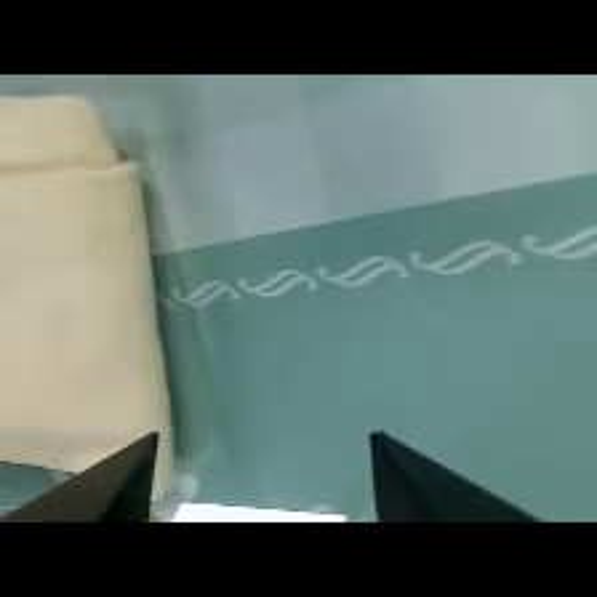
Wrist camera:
Measured from the camera, is the spot at pixel (566,243) farther than the spot at pixel (123,163)? No
Measured from the camera, is the spot at pixel (259,446) farther than the spot at pixel (571,411)? Yes
Measured from the camera, is the spot at pixel (33,329) farther than the spot at pixel (593,427)? Yes
Could you tell me how far apart the spot at pixel (33,329) and the spot at pixel (593,427) really are (m)? Round it. Digits only. 0.23
What's the straight distance from the spot at pixel (283,374) over to the spot at pixel (123,163) (m)? Round it. Digits only. 0.11
Determine the distance from the spot at pixel (571,411) to the spot at pixel (566,243). Use m. Round it. Digits only. 0.05
Is the separation between the spot at pixel (283,374) and the camera under 0.18 m? No
